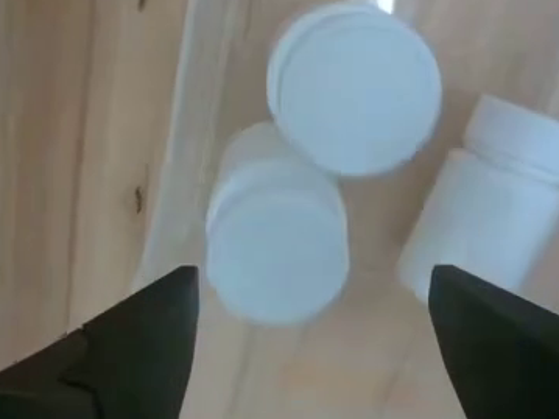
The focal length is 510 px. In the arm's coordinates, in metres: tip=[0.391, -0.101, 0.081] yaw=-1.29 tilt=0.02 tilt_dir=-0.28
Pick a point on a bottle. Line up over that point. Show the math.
Bottle: at (492, 211)
Spot straight below the gripper: (309, 249)
Error right in the picture ≈ 0.061 m
Error up in the picture ≈ -0.003 m
Picture right, in the arm's axes = (cos(yaw), sin(yaw)) = (cos(-1.29), sin(-1.29)) = (0.277, -0.961)
Picture up, in the arm's axes = (-sin(yaw), cos(yaw)) = (0.961, 0.277)
Move = error right × picture right + error up × picture up = 0.061 × (0.277, -0.961) + (-0.003) × (0.961, 0.277) = (0.014, -0.059) m
New position = tip + move = (0.391, -0.101) + (0.014, -0.059) = (0.405, -0.160) m
Distance to move = √(0.014² + (-0.059)²) = 0.061 m
Already lined up (within 0.02 m)? 0.061 ≥ 0.02, so no
